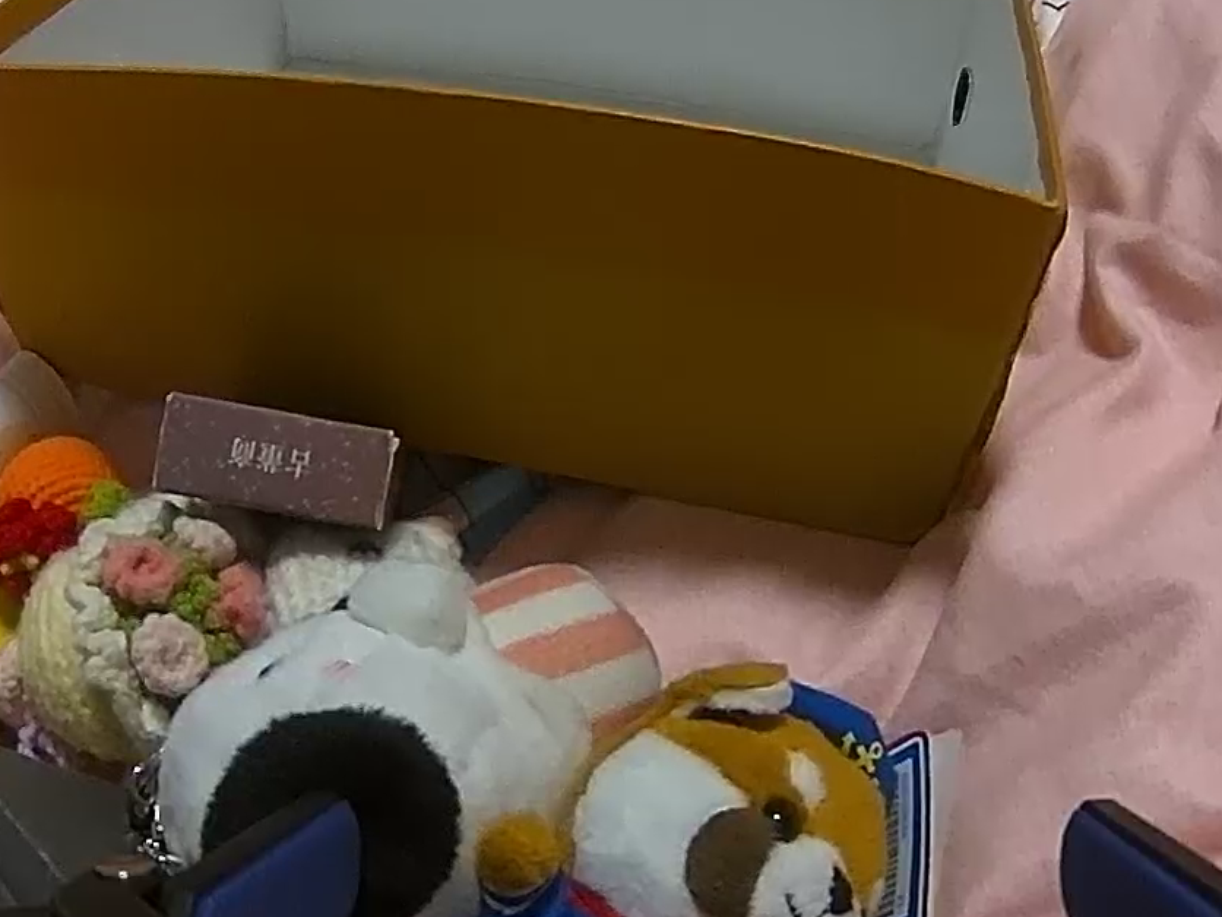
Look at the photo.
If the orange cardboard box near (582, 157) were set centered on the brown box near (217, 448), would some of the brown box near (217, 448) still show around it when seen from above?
no
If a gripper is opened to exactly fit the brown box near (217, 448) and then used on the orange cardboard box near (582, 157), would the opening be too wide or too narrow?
too narrow
